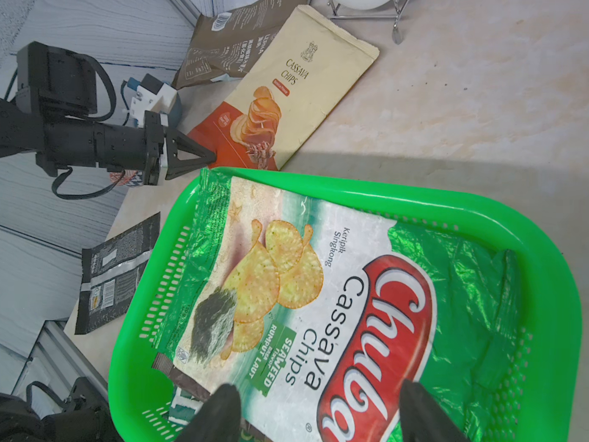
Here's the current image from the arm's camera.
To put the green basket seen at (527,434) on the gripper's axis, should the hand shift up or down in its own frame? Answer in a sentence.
Shift down.
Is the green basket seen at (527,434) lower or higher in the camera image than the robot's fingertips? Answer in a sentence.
In the camera image, the green basket seen at (527,434) appears lower than the robot's fingertips.
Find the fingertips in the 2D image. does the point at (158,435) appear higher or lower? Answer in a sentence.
In the 2D image, the point at (158,435) appears lower than the fingertips.
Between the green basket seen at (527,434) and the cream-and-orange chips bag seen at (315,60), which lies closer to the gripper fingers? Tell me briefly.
closer: the green basket
